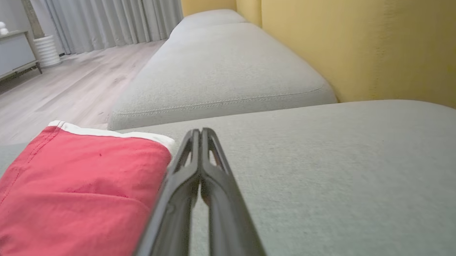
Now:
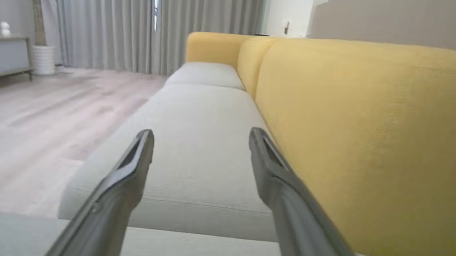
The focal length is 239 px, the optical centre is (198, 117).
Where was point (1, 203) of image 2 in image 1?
hidden
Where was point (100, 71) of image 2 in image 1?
[102, 51]
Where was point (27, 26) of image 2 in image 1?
[21, 21]
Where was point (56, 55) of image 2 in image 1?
[57, 44]
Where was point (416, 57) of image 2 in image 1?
out of view
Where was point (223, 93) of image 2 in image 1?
[229, 27]
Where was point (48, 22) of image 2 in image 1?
[39, 13]
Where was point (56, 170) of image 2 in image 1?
hidden
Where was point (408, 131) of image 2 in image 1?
out of view
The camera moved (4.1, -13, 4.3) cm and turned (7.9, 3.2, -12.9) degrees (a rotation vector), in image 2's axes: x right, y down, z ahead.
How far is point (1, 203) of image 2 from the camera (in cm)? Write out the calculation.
In image 1: hidden, so can't triangulate
Depth ≈ 89.2 cm
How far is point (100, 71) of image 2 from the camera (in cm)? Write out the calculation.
In image 1: (102, 51)
Lens distortion: small
With the camera's turn undone = (102, 51) rotated by (-7.9, -3.2, 12.9) degrees = (103, 63)
Shift in y = 63 - 71 = -8 px, too small to triangulate
Depth ≈ 338.4 cm
